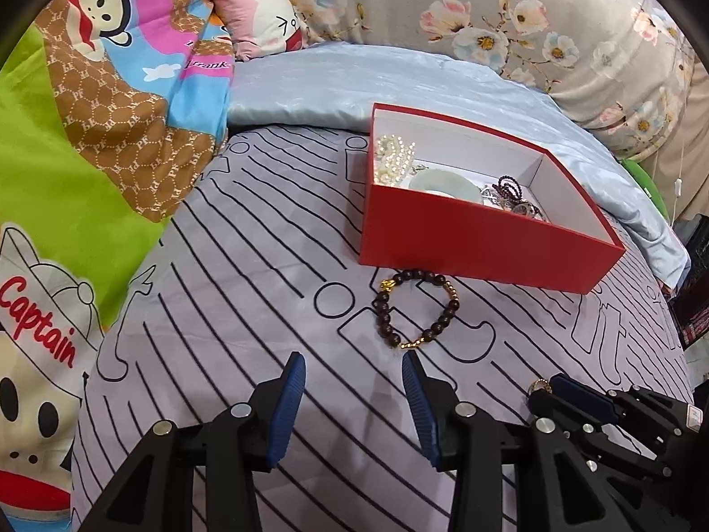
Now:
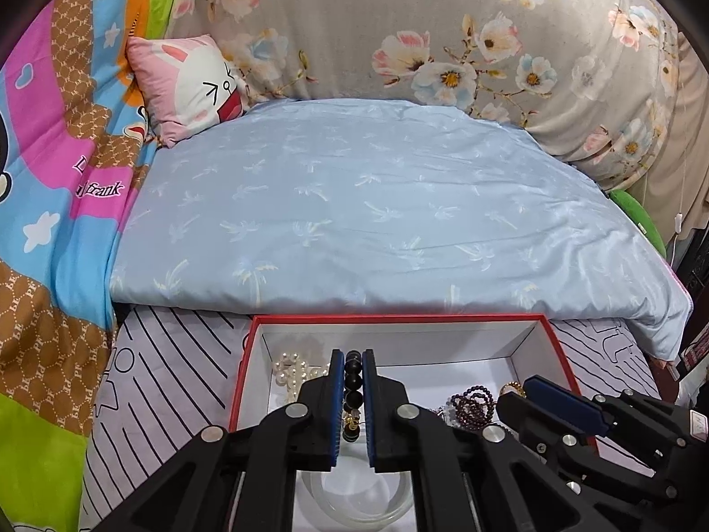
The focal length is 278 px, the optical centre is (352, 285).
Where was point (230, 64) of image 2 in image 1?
[294, 8]
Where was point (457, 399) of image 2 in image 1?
[495, 186]
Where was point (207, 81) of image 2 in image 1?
[279, 16]
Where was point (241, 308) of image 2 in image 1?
[348, 122]
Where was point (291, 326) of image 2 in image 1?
[396, 113]
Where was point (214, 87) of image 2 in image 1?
[284, 22]
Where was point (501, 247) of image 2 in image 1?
[520, 134]
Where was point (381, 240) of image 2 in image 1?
[439, 110]
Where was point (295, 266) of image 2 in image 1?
hidden
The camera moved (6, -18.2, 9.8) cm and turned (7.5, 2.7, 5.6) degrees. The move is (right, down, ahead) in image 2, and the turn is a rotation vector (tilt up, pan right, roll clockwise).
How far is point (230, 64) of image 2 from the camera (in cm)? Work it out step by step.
In image 1: (294, 8)
Lens distortion: too large to triangulate
Depth by eye ≈ 60.1 cm
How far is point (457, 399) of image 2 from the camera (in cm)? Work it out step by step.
In image 1: (495, 186)
Lens distortion: too large to triangulate
Depth by eye ≈ 19.8 cm
